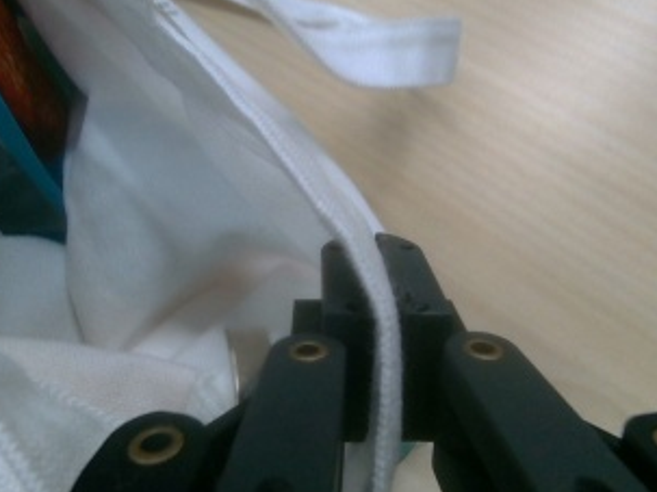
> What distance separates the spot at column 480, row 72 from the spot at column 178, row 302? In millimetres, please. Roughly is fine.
183 mm
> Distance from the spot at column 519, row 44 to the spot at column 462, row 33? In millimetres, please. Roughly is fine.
30 mm
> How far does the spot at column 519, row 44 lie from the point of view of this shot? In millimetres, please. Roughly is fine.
250 mm
